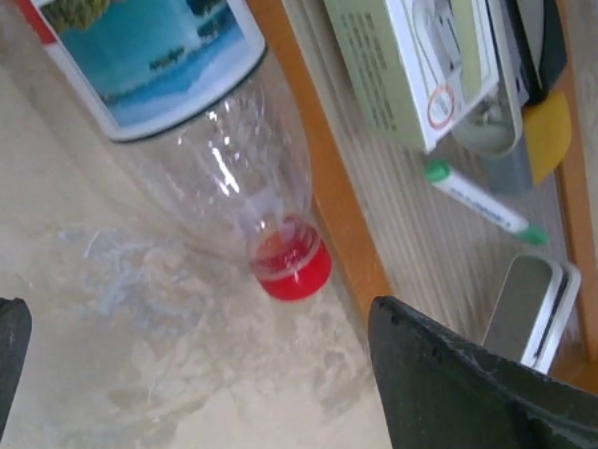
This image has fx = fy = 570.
the green-capped marker pen forward separation from the gripper tips along the gripper's axis: 12.4 centimetres
fingertip-to-green-capped marker pen lateral offset: 12.6 centimetres to the right
